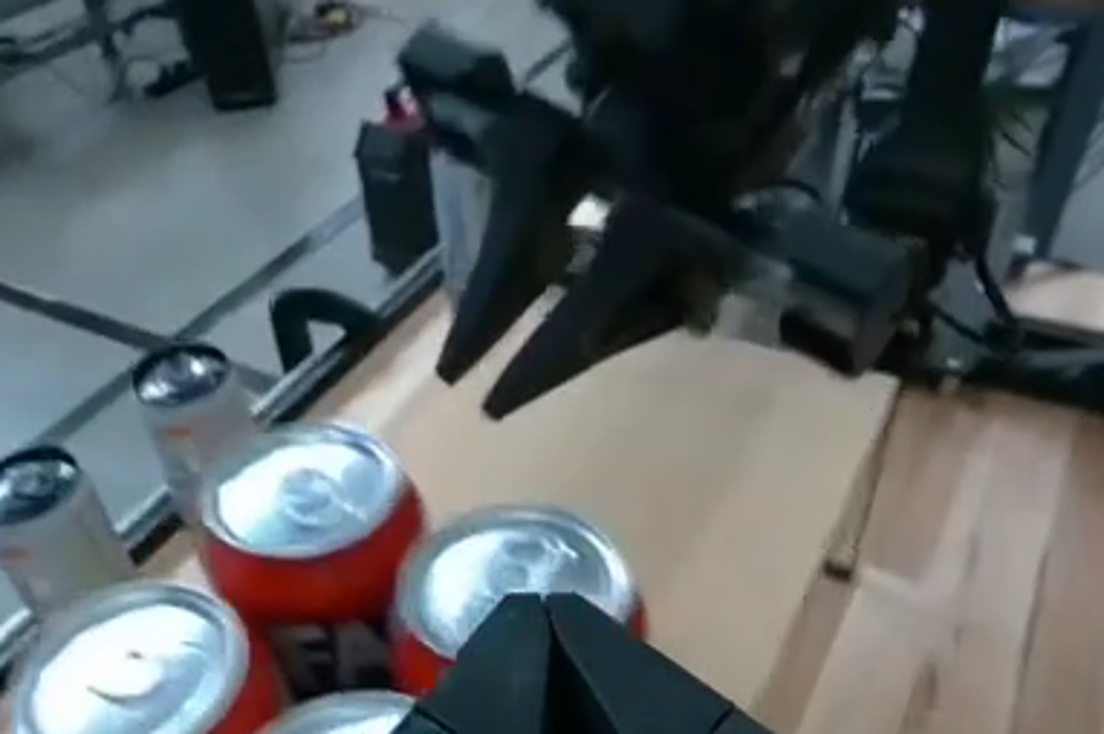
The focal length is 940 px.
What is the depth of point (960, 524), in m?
0.573
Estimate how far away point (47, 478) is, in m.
0.453
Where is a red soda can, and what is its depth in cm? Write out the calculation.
Location: (518, 550)
Opposite edges: (394, 617), (620, 555)
Span in the image = √((620 − 394)² + (617 − 555)²) = 234 px
True span ≈ 5.7 cm
Distance from the camera = focal length × true span ÷ span in the image = 940 × 5.7 ÷ 234 = 22.9 cm
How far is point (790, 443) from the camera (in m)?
0.428
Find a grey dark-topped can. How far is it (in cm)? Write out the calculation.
Location: (183, 380)
Opposite edges: (155, 443), (250, 410)
Span in the image = √((250 − 155)² + (443 − 410)²) = 101 px
True span ≈ 5.4 cm
Distance from the camera = focal length × true span ÷ span in the image = 940 × 5.4 ÷ 101 = 50.3 cm
